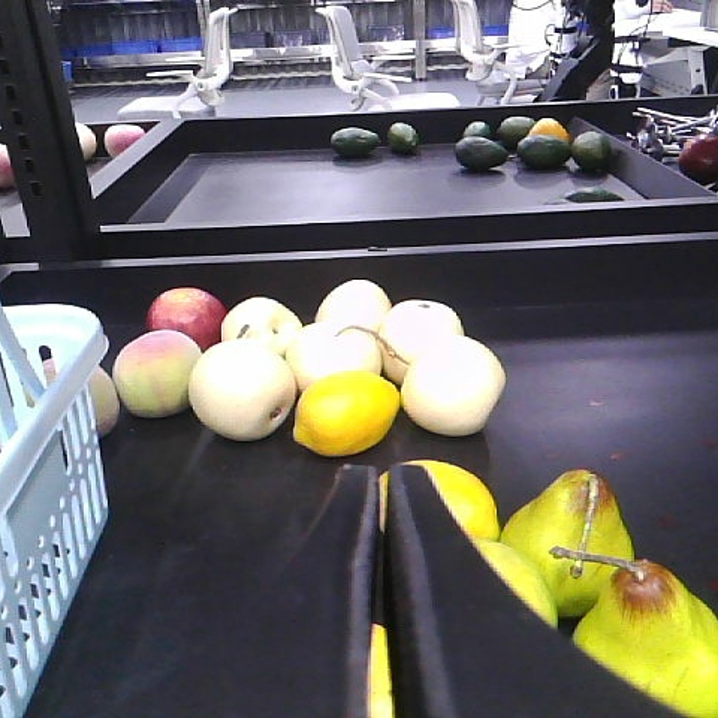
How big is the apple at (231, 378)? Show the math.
Physical size: about 8.4 cm
Endpoints: (205, 352), (278, 425)
Apparent size = sqrt((278 - 205)^2 + (425 - 352)^2) = 103 px
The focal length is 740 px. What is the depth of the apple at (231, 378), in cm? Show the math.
Distance = focal length * physical size / apparent size = 740 * 8.4 / 103 = 60.3 cm
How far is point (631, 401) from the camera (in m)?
0.648
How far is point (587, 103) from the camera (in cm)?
154.9
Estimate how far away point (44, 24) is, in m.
0.789
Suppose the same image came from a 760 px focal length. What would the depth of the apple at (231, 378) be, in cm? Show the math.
Distance = focal length * physical size / apparent size = 760 * 8.4 / 103 = 62.0 cm
